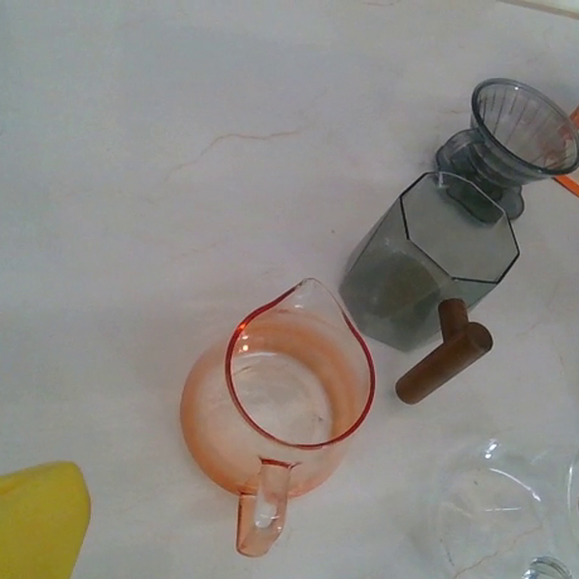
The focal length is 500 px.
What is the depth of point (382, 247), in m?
0.308
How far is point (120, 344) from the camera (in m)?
0.300
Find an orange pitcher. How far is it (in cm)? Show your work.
Location: (278, 397)
Edges: (212, 479), (346, 317)
Span in pixels = sqrt((346 - 212)**2 + (479 - 317)**2) = 210 px
True span ~ 12.1 cm
Depth = focal length * true span / span in pixels = 500 * 12.1 / 210 = 28.8 cm
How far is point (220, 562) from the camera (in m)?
0.265
